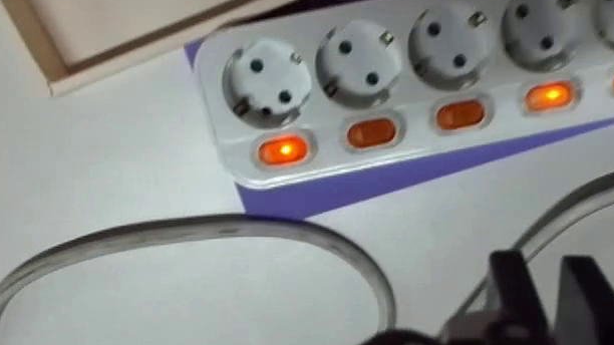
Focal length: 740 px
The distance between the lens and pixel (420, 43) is 34 centimetres.
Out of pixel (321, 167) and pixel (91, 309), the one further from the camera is pixel (91, 309).
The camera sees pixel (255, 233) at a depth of 39 centimetres.
